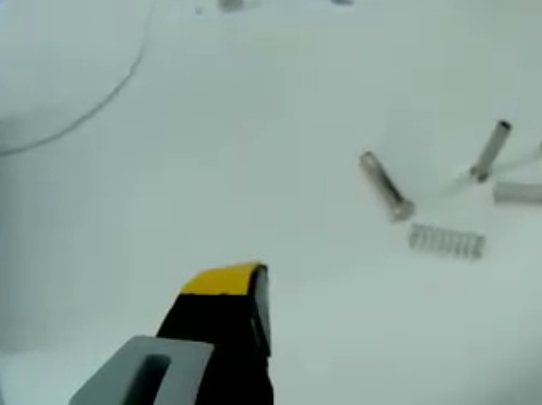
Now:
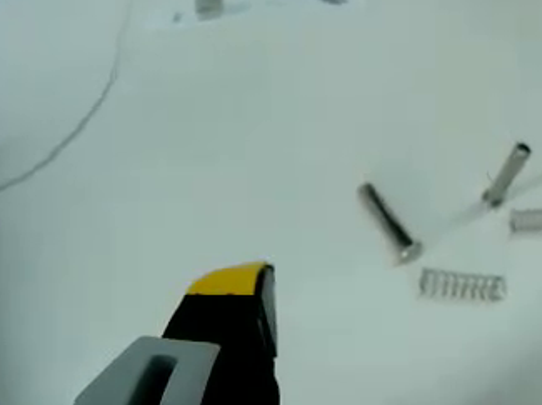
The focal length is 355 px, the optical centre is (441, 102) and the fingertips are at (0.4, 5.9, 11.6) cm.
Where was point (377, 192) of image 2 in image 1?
[377, 159]
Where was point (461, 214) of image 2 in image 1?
[451, 185]
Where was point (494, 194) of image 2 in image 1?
[480, 168]
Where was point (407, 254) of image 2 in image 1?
[401, 211]
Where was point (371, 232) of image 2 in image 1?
[368, 193]
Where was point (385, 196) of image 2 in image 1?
[383, 163]
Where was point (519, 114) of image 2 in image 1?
[507, 104]
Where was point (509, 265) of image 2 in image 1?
[490, 228]
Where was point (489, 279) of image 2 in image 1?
[472, 237]
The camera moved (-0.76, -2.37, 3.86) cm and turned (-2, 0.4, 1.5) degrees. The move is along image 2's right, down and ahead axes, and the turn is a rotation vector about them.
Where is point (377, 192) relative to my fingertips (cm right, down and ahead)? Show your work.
In image 1: (377, 159)
Lens distortion: small
Without the rotation = (377, 159) rotated by (2, -0.4, -1.5) degrees = (376, 148)
Parallax in y = 148 - 192 = -44 px
Pixels from centre = 148 - 102 = 46 px
Depth = (focal length * move down - pixels from centre * move ahead) / parallax = (355 * (-2.37) - 46 * 3.86) / (-44) = (-841.35 - 177.56) / (-44) = -1018.91 / (-44) = 23.2 cm
Right of the camera ≈ -4.3 cm
Down from the camera ≈ 6.1 cm
From the fingertips = (right, down, depth) - fingertips = (-4.3, 6.1, 23.2) - (0.4, 5.9, 11.6) = (-4.7, 0.2, 11.6) cm
Would closing now pinch that exact spot? no
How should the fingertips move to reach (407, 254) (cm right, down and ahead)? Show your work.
In image 1: (401, 211)
Lens distortion: too large to triangulate
Depth ≈ 19.8 cm
Right of the camera ≈ -2.0 cm
Down from the camera ≈ 9.1 cm
From the fingertips = (right, down, depth) - fingertips = (-2.0, 9.1, 19.8) - (0.4, 5.9, 11.6) = (-2.4, 3.2, 8.2) cm
Would closing now pinch that exact spot? no
